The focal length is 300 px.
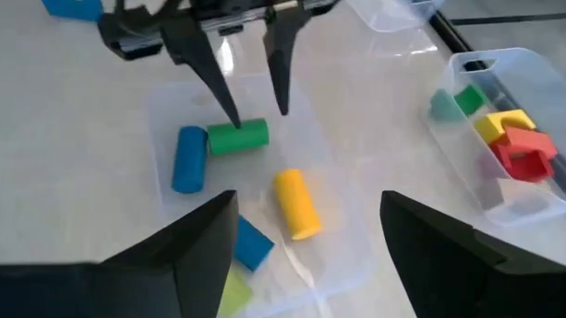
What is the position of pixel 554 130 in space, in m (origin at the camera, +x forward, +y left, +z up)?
(0.375, -0.344, 0.036)

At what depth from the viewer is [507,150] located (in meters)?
0.347

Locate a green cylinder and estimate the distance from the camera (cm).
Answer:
[237, 136], 29.9 cm

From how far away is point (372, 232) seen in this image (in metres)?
0.303

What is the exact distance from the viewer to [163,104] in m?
0.345

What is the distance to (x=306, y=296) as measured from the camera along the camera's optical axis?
0.263 meters

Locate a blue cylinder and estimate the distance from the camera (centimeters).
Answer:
[189,158], 27.9 centimeters

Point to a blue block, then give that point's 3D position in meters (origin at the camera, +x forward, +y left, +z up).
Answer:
(252, 242), at (0.247, 0.025, -0.069)

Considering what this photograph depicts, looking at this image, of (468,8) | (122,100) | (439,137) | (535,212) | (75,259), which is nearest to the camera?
(75,259)

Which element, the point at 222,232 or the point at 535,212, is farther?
the point at 535,212

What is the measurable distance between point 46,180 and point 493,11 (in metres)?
2.961

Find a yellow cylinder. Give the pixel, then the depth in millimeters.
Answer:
[295, 202], 274 millimeters

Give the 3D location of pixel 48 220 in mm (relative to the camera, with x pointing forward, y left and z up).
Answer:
(262, 209, -55)

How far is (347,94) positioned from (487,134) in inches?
6.92

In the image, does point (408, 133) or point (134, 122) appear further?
point (408, 133)

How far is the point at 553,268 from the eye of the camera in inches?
2.23

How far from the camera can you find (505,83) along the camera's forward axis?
16.10 inches

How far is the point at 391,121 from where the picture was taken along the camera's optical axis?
0.385 metres

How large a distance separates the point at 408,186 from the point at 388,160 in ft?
0.122

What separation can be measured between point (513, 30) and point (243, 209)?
275.1 centimetres

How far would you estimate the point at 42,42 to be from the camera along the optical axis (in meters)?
0.365
